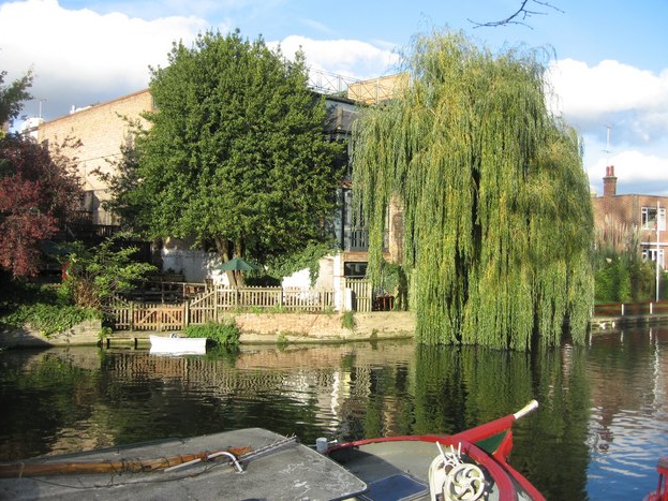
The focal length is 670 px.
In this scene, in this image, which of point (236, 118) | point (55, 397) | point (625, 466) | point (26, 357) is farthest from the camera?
point (236, 118)

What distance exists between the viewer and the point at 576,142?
77.2 feet

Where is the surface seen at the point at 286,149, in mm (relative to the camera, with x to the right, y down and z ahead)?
(-1975, -4218, 28011)

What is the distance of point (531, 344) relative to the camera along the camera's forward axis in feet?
78.6

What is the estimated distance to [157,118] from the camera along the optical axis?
92.8 ft

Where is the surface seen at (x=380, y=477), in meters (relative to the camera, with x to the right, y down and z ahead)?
(0.52, 2.57, 7.56)

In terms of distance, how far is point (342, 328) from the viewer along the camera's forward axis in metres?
26.5

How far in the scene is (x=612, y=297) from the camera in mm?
39821

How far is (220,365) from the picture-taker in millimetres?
20679

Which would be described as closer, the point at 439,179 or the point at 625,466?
the point at 625,466

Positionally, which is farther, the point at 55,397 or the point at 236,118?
the point at 236,118

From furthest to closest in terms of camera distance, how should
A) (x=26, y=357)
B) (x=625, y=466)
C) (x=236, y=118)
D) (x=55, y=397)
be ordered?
1. (x=236, y=118)
2. (x=26, y=357)
3. (x=55, y=397)
4. (x=625, y=466)

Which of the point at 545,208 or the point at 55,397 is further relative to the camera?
the point at 545,208

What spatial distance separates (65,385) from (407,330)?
47.8ft

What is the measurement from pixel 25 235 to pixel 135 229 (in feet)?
34.4

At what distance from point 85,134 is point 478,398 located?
3285 cm

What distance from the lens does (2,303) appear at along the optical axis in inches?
903

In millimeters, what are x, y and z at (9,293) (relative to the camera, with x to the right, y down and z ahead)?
(-11397, 1505, 23457)

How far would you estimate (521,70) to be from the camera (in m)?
22.8

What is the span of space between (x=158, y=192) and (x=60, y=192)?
6266 millimetres

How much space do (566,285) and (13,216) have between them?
18532 mm

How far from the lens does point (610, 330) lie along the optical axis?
33002mm

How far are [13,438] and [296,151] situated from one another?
1855cm
